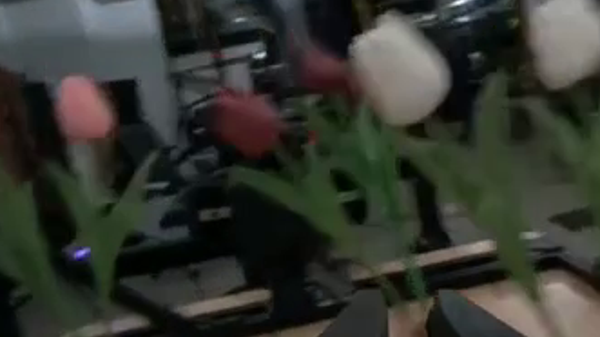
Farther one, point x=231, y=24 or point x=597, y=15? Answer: point x=231, y=24
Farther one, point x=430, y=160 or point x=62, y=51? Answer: point x=62, y=51
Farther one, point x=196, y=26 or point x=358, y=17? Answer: point x=196, y=26
